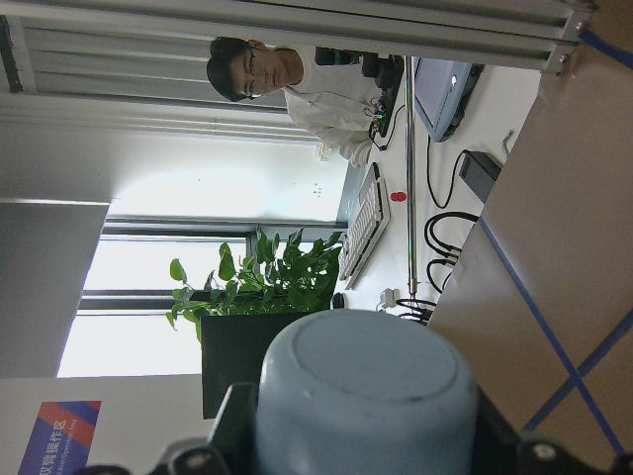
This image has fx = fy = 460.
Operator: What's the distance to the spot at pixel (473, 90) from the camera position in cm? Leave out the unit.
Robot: 77.5
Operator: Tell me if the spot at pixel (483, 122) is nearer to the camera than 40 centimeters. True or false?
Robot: False.
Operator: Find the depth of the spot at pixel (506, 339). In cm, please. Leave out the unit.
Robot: 54.7
